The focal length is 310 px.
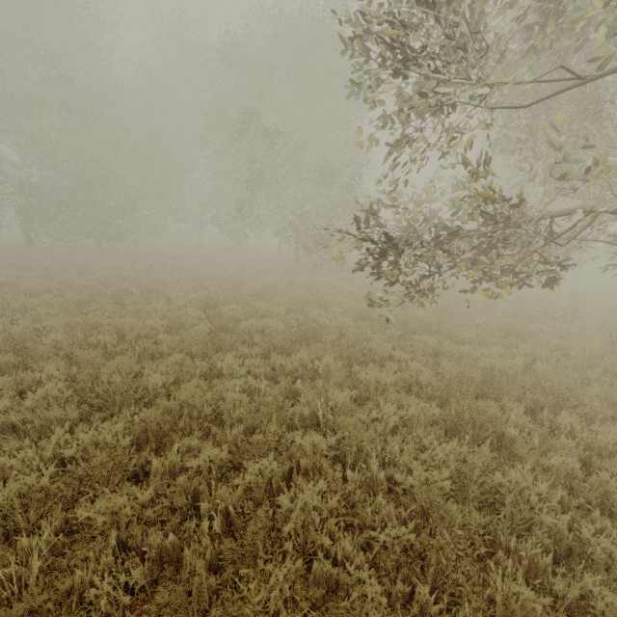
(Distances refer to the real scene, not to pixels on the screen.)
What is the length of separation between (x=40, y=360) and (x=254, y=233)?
2546 cm

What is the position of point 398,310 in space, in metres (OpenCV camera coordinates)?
(2.85, 0.08, 9.75)

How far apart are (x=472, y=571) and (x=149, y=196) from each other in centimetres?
2806

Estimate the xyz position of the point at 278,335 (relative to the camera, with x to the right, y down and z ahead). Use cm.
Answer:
(-76, 66, 771)

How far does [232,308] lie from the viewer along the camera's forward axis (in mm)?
10180

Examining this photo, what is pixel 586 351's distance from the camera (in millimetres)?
7414

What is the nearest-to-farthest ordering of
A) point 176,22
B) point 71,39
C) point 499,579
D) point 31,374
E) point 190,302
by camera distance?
point 499,579 < point 31,374 < point 190,302 < point 71,39 < point 176,22

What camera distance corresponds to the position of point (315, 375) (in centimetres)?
618

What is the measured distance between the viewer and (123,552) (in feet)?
9.59

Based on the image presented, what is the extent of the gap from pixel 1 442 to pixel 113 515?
197cm

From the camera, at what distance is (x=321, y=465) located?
3832 mm

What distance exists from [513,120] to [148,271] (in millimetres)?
16531

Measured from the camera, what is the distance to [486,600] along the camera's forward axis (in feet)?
8.79

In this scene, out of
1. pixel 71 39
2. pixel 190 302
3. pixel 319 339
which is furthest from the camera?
pixel 71 39

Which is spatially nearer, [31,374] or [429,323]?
[31,374]

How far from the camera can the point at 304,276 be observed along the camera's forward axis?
15680 millimetres

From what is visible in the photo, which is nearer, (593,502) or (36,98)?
(593,502)

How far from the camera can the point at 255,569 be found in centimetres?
284

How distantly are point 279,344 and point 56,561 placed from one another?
14.5 feet

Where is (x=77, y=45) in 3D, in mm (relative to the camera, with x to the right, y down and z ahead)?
(-14980, -17045, 20016)

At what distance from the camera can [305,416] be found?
16.0ft

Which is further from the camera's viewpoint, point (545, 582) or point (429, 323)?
point (429, 323)

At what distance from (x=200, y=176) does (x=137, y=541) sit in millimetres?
32747
